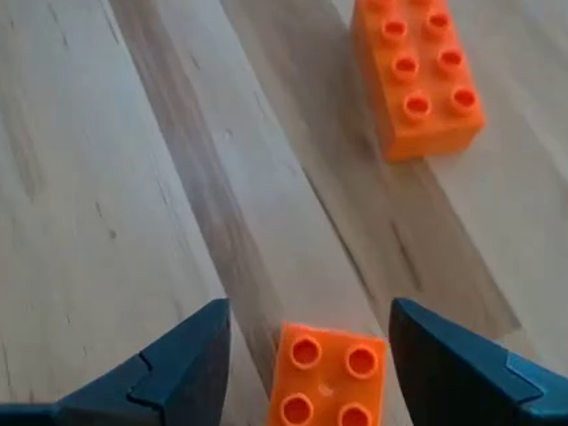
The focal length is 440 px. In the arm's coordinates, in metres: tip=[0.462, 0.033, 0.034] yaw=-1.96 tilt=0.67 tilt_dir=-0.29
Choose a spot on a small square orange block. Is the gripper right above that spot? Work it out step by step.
Small square orange block: pixel (326, 383)
Spot straight below the gripper: (313, 326)
Offset right in the image ≈ 0.004 m
Offset up in the image ≈ -0.017 m
Image right, in the arm's axes = (cos(yaw), sin(yaw)) = (cos(-1.96), sin(-1.96)) = (-0.379, -0.925)
Image up, in the arm's axes = (-sin(yaw), cos(yaw)) = (0.925, -0.379)
Move = offset right × image right + offset up × image up = 0.004 × (-0.379, -0.925) + (-0.017) × (0.925, -0.379) = (-0.017, 0.003) m
Goal = tip + move = (0.462, 0.033) + (-0.017, 0.003) = (0.445, 0.036) m
Distance to move = √((-0.017)² + 0.003²) = 0.017 m
Lined up (within 0.02 m)? 0.017 < 0.02, so yes
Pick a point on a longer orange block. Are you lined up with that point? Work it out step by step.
Longer orange block: pixel (415, 70)
Spot straight below the gripper: (313, 326)
Offset right in the image ≈ 0.037 m
Offset up in the image ≈ 0.086 m
Image right, in the arm's axes = (cos(yaw), sin(yaw)) = (cos(-1.96), sin(-1.96)) = (-0.379, -0.925)
Image up, in the arm's axes = (-sin(yaw), cos(yaw)) = (0.925, -0.379)
Move = offset right × image right + offset up × image up = 0.037 × (-0.379, -0.925) + 0.086 × (0.925, -0.379) = (0.066, -0.067) m
Goal = tip + move = (0.462, 0.033) + (0.066, -0.067) = (0.528, -0.034) m
Distance to move = √(0.066² + (-0.067)²) = 0.094 m
Lined up (within 0.02 m)? 0.094 ≥ 0.02, so no
